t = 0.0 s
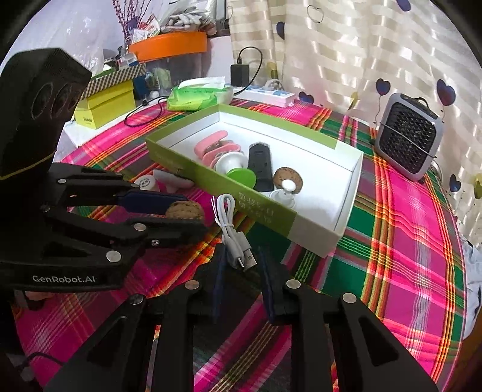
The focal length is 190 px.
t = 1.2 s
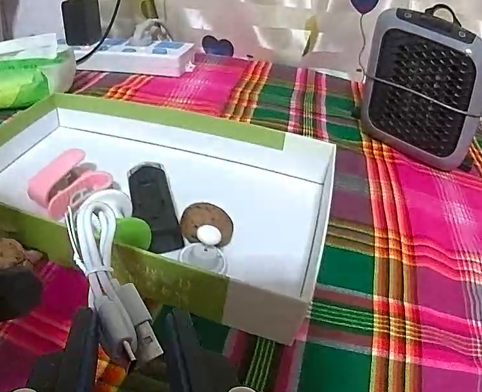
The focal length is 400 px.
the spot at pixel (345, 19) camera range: 0.473 m
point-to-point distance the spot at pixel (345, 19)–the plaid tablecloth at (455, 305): 0.381 m
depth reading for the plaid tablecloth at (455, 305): 0.222 m
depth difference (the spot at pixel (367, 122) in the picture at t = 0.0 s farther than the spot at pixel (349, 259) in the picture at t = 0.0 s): 0.240 m
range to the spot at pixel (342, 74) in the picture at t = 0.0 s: 0.325 m
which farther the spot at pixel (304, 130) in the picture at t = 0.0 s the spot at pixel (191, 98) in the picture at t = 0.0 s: The spot at pixel (191, 98) in the picture at t = 0.0 s
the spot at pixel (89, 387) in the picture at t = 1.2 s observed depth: 0.079 m
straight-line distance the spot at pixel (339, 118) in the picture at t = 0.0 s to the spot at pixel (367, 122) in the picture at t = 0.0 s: 0.090 m
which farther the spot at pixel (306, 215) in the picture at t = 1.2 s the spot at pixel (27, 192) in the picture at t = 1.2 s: The spot at pixel (306, 215) in the picture at t = 1.2 s
